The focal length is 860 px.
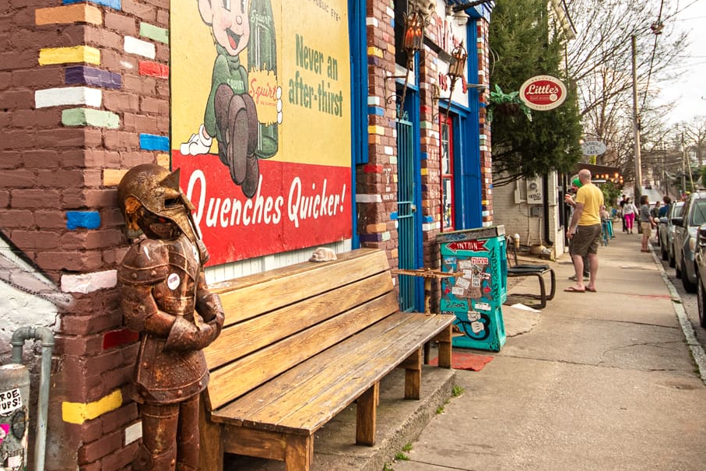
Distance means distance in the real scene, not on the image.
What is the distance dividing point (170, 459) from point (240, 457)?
138 cm

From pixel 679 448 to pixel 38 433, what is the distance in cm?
414

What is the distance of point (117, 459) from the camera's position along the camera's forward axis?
12.3ft

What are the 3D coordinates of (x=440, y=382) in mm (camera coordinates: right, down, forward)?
(643, 1103, 6919)

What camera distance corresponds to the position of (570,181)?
31.0 m

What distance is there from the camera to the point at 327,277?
583 centimetres

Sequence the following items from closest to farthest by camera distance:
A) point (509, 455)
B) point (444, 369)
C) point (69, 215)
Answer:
point (69, 215)
point (509, 455)
point (444, 369)

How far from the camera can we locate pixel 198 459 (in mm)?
3928

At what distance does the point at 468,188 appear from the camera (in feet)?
43.3

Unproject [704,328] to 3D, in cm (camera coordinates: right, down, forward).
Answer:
(401, 102, 1078)

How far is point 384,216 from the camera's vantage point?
25.4ft

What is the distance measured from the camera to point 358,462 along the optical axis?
4886 millimetres

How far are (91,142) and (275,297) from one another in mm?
1756

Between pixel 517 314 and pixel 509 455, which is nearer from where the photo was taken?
pixel 509 455

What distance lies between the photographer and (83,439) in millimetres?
3516

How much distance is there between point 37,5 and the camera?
3480mm

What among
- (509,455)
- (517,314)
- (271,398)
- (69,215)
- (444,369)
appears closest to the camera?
(69,215)

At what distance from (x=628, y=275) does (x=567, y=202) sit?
8.15m

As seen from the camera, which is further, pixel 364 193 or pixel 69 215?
pixel 364 193

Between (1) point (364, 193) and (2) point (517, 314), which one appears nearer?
(1) point (364, 193)

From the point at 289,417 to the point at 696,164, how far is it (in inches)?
3101

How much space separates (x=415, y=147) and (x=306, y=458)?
5946 millimetres

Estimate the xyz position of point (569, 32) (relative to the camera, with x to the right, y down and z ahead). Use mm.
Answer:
(5107, -4888, 20881)
